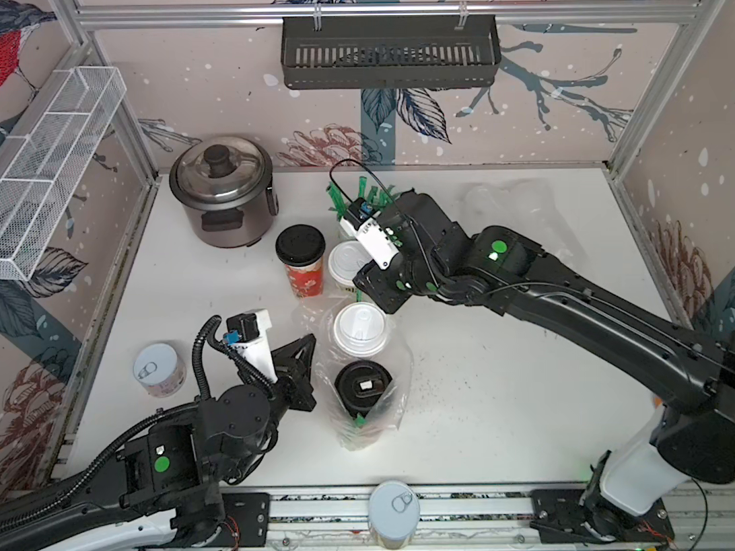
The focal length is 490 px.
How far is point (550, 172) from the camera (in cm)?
125.4
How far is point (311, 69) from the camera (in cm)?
94.3
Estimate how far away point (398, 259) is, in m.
0.626
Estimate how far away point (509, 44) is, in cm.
103.0
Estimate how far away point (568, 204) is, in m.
1.158
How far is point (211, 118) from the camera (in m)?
1.172
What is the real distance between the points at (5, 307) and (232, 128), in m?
0.602
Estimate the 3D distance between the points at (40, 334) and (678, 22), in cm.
134.8
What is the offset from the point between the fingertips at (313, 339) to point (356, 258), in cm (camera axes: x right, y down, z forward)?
6.2, -10.4, 13.9
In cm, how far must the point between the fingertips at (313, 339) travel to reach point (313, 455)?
24.9
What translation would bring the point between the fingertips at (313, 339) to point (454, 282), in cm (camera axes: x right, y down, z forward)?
16.6, -11.3, -20.0
